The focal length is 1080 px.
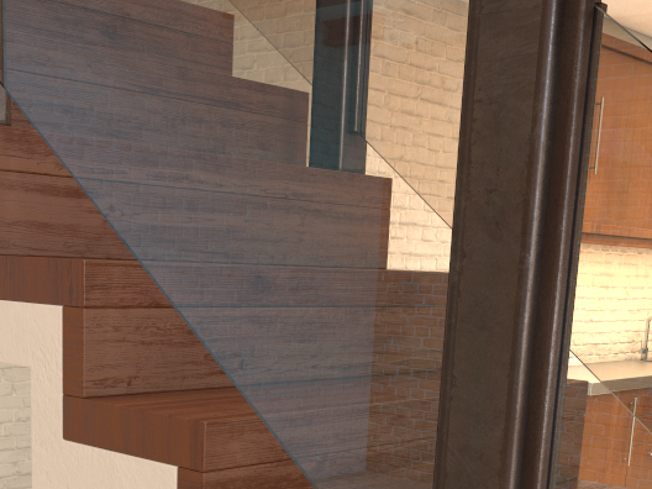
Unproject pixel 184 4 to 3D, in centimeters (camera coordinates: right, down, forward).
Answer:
(-18, -29, 144)

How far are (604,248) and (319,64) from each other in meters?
0.41

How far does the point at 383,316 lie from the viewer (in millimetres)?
1208

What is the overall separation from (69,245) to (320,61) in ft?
2.18

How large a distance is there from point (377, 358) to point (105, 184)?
0.53 m

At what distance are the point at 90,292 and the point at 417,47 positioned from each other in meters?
0.58

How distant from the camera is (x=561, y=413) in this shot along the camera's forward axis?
106 centimetres

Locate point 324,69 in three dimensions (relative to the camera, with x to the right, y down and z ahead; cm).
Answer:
(0, -19, 128)

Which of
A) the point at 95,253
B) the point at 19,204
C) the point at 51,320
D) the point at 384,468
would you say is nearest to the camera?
the point at 384,468

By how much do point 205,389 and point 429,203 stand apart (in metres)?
0.62

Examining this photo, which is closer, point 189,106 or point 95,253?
point 189,106

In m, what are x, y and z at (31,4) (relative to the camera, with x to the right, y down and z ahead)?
(-0.42, -0.34, 1.66)

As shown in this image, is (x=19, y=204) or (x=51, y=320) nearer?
(x=51, y=320)

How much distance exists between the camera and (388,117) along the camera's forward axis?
122 centimetres

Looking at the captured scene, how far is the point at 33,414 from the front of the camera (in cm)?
157

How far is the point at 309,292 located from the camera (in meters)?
1.28

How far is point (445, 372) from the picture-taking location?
1105 millimetres

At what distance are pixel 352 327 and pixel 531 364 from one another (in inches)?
9.6

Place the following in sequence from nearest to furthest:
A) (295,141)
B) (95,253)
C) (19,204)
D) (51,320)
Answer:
(295,141) < (51,320) < (19,204) < (95,253)

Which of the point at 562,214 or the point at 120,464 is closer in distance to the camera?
the point at 562,214

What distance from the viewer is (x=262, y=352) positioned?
4.36 ft

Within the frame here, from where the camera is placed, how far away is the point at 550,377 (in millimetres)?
1054

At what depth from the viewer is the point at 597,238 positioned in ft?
3.44
